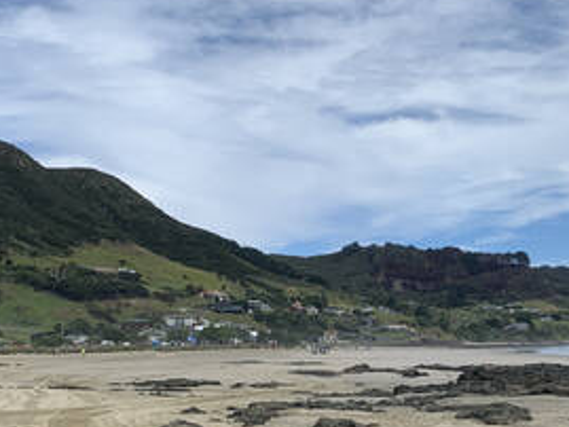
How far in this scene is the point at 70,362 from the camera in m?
78.7

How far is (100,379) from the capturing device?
171 ft

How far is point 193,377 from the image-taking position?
5638 centimetres

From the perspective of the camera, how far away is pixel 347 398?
120ft

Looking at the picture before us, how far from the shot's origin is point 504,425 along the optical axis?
23606 millimetres

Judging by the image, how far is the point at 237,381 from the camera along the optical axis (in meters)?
50.6

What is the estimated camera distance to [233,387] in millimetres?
44078

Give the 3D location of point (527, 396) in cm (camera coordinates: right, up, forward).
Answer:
(1245, -941, 3604)

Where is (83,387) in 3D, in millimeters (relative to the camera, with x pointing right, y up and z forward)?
(-12078, -10620, 43485)

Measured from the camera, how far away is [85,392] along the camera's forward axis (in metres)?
39.7

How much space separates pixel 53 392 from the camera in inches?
1531

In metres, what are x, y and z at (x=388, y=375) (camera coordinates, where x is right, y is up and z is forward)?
(8.58, -13.49, 58.91)
